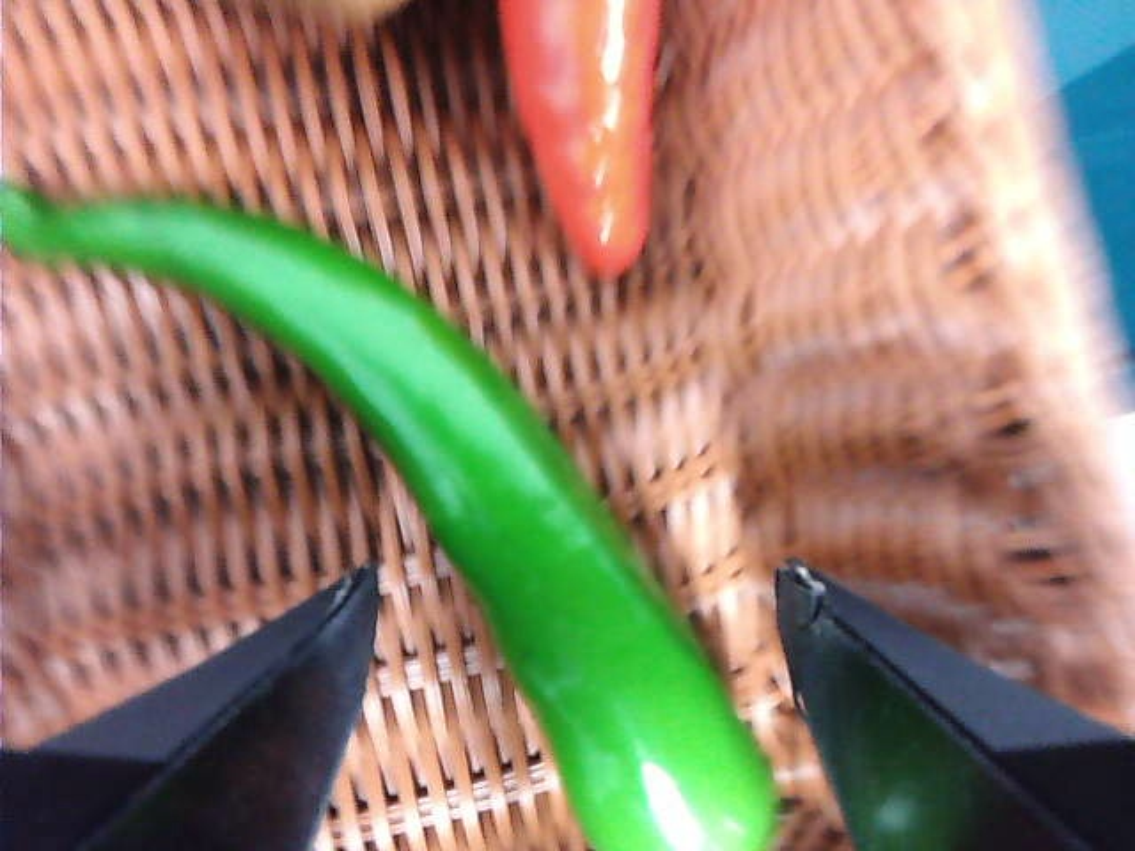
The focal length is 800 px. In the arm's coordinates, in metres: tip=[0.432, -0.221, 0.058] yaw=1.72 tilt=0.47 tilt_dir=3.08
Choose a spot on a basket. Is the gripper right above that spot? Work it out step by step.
Basket: pixel (852, 355)
Where the gripper would land: (587, 620)
Offset right in the image ≈ 0.044 m
Offset up in the image ≈ 0.042 m
Image right, in the arm's axes = (cos(yaw), sin(yaw)) = (cos(1.72), sin(1.72)) = (-0.149, 0.989)
Image up, in the arm's axes = (-sin(yaw), cos(yaw)) = (-0.989, -0.149)
Move = offset right × image right + offset up × image up = 0.044 × (-0.149, 0.989) + 0.042 × (-0.989, -0.149) = (-0.048, 0.037) m
New position = tip + move = (0.432, -0.221) + (-0.048, 0.037) = (0.384, -0.184) m
Length of the move = √((-0.048)² + 0.037²) = 0.061 m
Lined up (within 0.02 m)? 0.061 ≥ 0.02, so no
